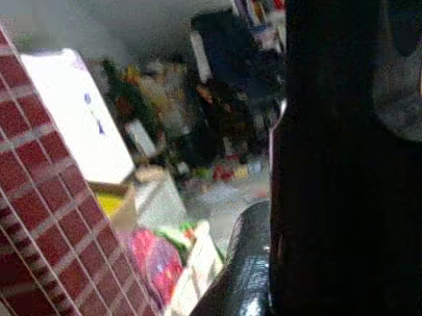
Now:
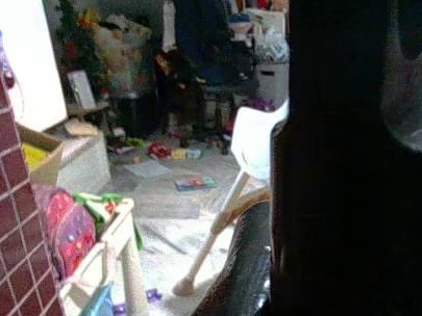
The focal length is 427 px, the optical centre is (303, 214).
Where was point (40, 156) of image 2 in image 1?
[115, 203]
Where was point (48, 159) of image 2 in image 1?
[123, 205]
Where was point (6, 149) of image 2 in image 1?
[79, 196]
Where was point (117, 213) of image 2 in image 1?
[196, 238]
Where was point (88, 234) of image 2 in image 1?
[174, 263]
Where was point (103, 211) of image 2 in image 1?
[183, 239]
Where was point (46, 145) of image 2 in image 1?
[117, 191]
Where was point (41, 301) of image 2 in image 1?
out of view
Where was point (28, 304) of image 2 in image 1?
out of view
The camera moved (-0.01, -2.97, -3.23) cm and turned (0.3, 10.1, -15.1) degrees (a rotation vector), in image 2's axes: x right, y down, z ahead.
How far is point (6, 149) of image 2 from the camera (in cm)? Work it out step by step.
Match in image 1: (79, 196)
Lens distortion: small
Corrected for the turn = (79, 196) rotated by (-0.3, -10.1, 15.1) degrees = (-13, 121)
Shift in y = 121 - 149 = -28 px
Pixels from centre = 121 - 214 = -93 px
Depth = (focal length * move down - pixels from centre * move ahead) / shift = (427 * (-2.97) - (-93) * (-3.23)) / (-28) = (-1268.19 - 300.39) / (-28) = -1568.58 / (-28) = 56.0 cm
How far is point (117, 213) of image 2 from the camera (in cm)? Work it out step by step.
Match in image 1: (196, 238)
Lens distortion: small
Corrected for the turn = (196, 238) rotated by (-0.3, -10.1, 15.1) degrees = (109, 201)
Shift in y = 201 - 213 = -12 px
Pixels from centre = 201 - 214 = -13 px
Depth = (focal length * move down - pixels from centre * move ahead) / shift = (427 * (-2.97) - (-13) * (-3.23)) / (-12) = (-1268.19 - 41.99) / (-12) = -1310.18 / (-12) = 109.2 cm
